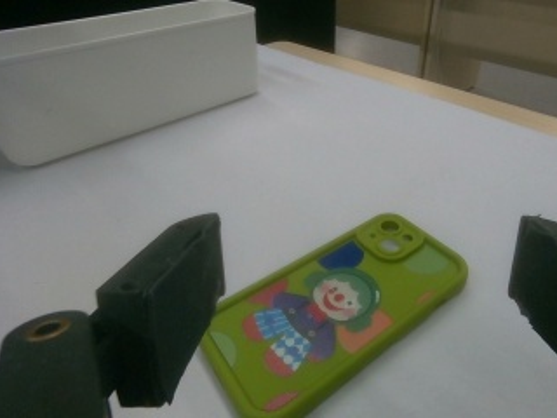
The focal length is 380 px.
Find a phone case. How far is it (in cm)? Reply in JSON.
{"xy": [298, 331], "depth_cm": 19.9}
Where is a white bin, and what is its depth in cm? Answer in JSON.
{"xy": [75, 82], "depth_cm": 32.9}
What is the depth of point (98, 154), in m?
0.36
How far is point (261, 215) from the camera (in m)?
0.29
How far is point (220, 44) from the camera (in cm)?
40.1
